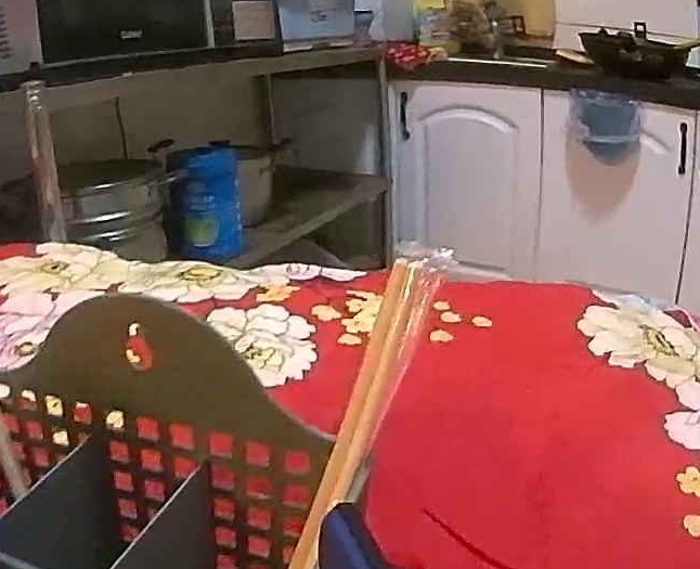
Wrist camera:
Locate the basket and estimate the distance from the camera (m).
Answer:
(142, 561), 0.188m
